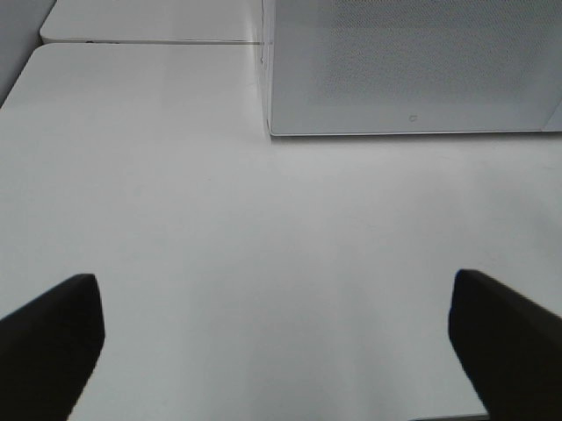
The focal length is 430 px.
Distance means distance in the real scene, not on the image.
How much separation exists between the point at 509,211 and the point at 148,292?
1.190 feet

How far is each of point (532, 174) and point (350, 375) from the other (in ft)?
1.014

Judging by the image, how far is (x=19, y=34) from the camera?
24.75 inches

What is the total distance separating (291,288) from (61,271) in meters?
0.212

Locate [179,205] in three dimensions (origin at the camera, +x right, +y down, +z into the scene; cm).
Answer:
(-10.4, 1.5, 45.4)

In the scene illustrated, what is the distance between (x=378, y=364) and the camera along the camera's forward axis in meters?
0.346

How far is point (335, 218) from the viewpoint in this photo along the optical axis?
0.441 metres

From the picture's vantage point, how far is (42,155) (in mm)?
502

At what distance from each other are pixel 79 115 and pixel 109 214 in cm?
17.8

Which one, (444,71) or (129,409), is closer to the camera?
(129,409)

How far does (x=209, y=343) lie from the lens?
356 mm

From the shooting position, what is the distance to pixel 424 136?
522mm

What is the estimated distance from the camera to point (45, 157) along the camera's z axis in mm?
500

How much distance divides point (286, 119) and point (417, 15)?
165mm

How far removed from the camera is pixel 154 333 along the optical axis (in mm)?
360

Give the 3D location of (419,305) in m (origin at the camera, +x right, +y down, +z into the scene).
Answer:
(0.120, 0.098, 0.375)

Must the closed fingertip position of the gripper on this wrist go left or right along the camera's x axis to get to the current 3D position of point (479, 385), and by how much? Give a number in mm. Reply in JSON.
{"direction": "right", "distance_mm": 50}

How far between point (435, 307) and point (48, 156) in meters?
0.441

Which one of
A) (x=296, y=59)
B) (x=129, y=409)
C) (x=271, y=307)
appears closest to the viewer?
(x=129, y=409)

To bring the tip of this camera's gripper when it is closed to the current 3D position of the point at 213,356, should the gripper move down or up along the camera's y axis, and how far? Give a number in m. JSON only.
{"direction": "down", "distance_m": 0.101}

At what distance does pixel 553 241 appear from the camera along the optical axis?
0.422m

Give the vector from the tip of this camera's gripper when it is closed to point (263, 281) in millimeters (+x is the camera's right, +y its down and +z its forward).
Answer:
(-14, 50, 274)

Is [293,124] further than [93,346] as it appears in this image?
Yes

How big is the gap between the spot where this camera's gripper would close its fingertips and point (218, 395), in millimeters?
246

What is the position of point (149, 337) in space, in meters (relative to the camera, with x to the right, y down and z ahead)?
(-0.107, 0.120, 0.359)

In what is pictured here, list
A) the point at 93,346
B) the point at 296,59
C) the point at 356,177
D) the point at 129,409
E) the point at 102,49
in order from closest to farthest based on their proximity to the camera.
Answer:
the point at 93,346 < the point at 129,409 < the point at 296,59 < the point at 356,177 < the point at 102,49

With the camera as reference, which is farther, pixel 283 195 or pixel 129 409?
pixel 283 195
